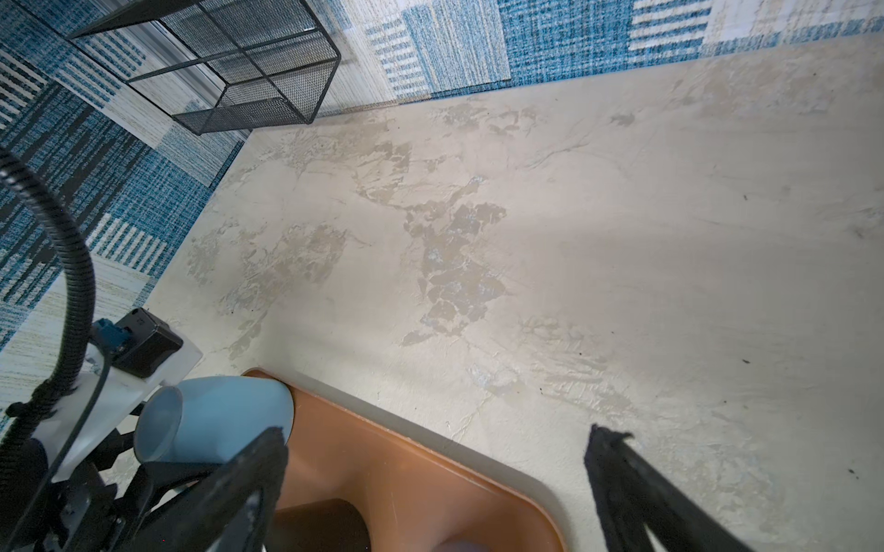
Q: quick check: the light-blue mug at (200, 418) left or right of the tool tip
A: Left.
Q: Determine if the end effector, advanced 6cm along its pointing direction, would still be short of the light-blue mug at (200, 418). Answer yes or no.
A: Yes.
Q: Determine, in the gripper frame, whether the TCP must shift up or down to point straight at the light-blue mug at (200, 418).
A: Down.
